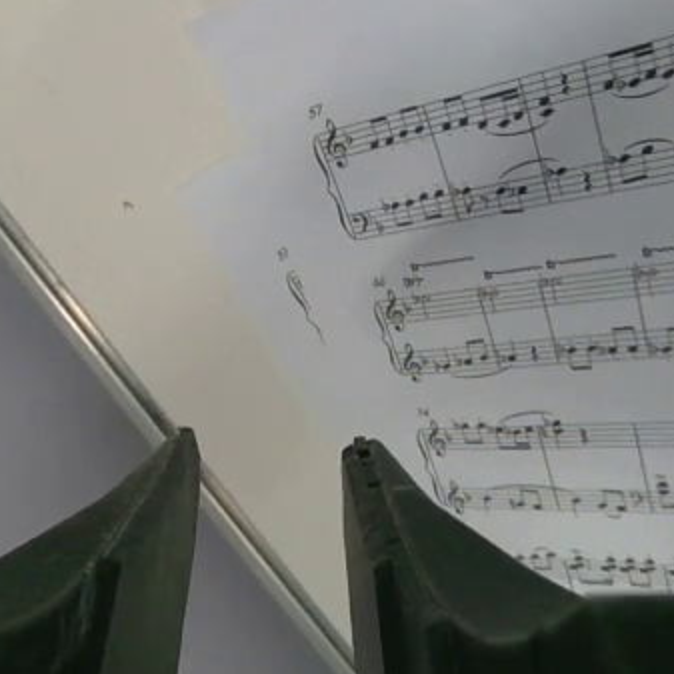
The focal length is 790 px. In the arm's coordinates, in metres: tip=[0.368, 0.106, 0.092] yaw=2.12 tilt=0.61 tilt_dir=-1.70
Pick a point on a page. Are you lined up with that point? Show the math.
Page: at (573, 221)
Going straight down, the gripper lands at: (416, 309)
Offset right in the image ≈ 0.035 m
Offset up in the image ≈ 0.031 m
Image right, in the arm's axes = (cos(yaw), sin(yaw)) = (cos(2.12), sin(2.12)) = (-0.522, 0.853)
Image up, in the arm's axes = (-sin(yaw), cos(yaw)) = (-0.853, -0.522)
Move = offset right × image right + offset up × image up = 0.035 × (-0.522, 0.853) + 0.031 × (-0.853, -0.522) = (-0.045, 0.014) m
Goal = tip + move = (0.368, 0.106) + (-0.045, 0.014) = (0.323, 0.120) m
Distance to move = √((-0.045)² + 0.014²) = 0.047 m
Lined up (within 0.02 m)? 0.047 ≥ 0.02, so no
